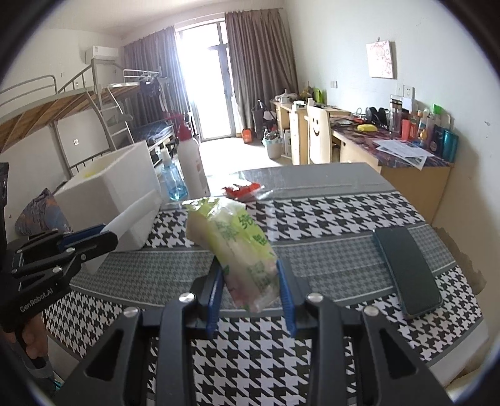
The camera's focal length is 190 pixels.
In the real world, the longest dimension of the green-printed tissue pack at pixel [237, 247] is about 8cm.
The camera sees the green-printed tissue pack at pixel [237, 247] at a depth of 11cm.
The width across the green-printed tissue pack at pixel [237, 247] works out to 3cm.
